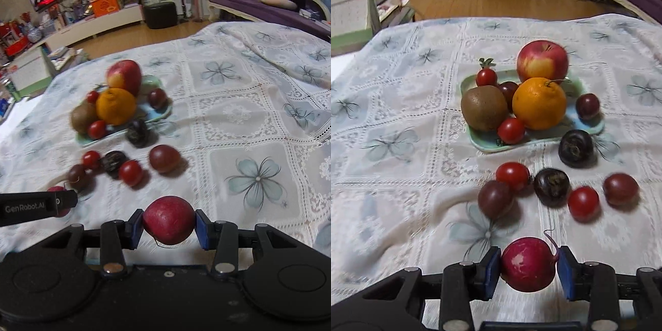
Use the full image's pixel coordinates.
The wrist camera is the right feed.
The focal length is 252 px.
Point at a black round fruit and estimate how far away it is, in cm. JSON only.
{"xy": [551, 186], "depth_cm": 26.5}
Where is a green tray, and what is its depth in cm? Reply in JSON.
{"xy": [482, 144], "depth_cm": 30.0}
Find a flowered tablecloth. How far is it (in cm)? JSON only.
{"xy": [360, 193], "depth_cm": 23.9}
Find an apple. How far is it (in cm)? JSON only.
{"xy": [542, 61], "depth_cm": 30.1}
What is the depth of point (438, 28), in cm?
48.4
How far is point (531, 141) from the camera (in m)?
0.312
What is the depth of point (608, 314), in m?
0.066
